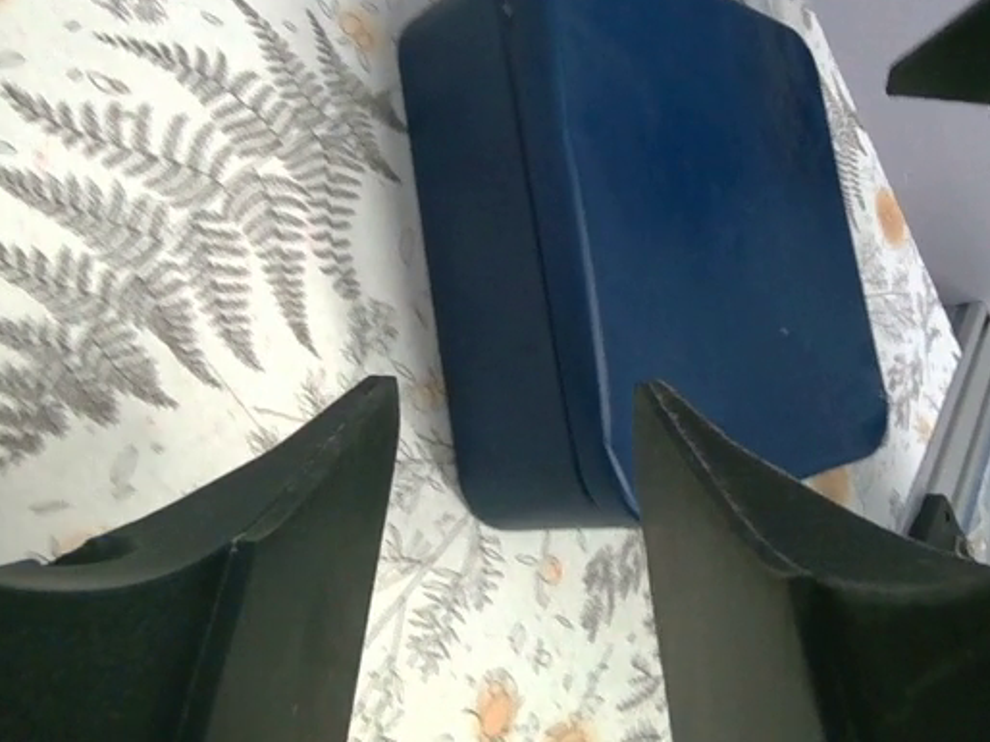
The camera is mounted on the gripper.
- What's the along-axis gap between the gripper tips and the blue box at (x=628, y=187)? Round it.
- 10 centimeters ahead.
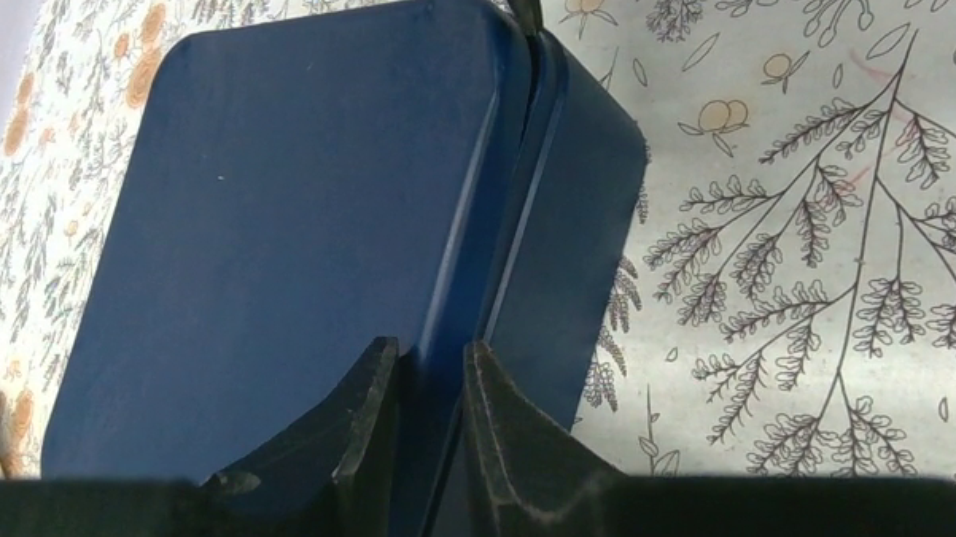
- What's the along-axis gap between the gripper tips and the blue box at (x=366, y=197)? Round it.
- 4 centimeters ahead.
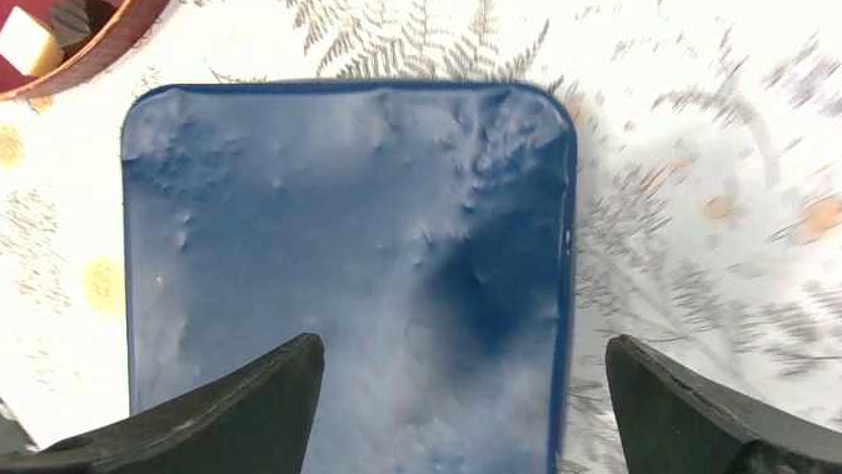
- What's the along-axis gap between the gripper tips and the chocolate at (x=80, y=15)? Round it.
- 21 centimeters ahead.
